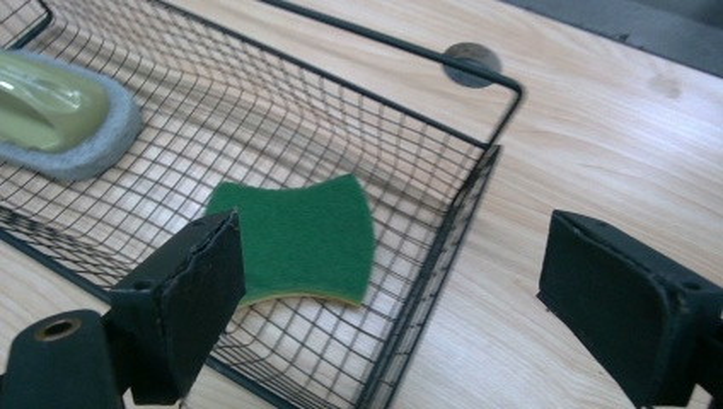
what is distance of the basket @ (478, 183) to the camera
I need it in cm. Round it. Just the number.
18
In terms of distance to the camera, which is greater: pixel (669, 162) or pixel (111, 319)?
pixel (669, 162)
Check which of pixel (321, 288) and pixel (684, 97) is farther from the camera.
pixel (684, 97)
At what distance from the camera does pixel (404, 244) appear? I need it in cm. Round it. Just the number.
24
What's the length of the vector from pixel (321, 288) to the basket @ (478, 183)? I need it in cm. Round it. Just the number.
10
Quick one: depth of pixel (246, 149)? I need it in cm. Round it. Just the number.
26
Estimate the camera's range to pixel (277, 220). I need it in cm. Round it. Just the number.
21
